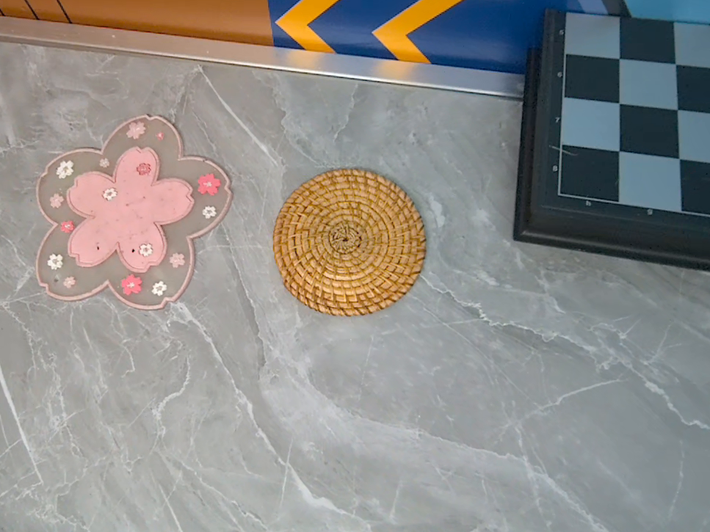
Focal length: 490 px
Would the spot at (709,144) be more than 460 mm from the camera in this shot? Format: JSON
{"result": false}
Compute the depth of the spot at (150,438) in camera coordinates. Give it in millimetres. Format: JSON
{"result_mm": 303}
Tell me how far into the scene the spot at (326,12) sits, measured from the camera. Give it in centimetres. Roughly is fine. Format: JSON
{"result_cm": 41}
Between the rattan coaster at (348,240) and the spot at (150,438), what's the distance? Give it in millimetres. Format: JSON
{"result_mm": 183}
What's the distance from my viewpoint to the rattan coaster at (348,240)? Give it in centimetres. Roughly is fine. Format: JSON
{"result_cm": 35}
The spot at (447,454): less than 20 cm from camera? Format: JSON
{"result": false}
